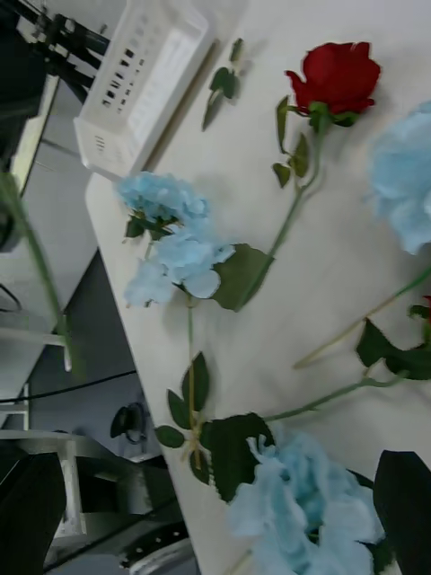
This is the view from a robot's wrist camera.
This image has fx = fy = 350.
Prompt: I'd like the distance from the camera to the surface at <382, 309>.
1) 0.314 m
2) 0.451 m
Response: 1

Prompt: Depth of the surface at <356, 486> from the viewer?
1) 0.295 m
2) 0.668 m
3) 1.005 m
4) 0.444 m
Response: 1

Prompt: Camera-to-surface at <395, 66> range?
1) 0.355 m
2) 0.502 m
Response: 1

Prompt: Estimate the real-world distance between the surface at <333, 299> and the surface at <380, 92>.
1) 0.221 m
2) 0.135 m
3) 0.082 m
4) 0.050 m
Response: 1

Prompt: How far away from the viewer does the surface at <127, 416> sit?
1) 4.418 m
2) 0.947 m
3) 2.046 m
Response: 3

